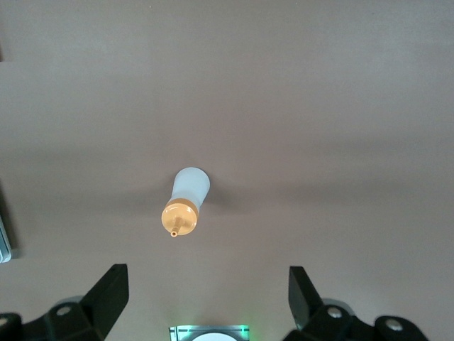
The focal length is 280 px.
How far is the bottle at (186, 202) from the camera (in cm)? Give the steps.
Physical size ≈ 4.7 cm
Edges: (171, 197), (199, 207)
Size in the image = √((199 − 171)² + (207 − 197)²) = 30 px
Depth = focal length × physical size / size in the image = 280 × 4.7 / 30 = 43.9 cm
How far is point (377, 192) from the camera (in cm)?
55.8
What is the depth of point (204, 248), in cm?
59.9
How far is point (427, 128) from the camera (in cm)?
51.7
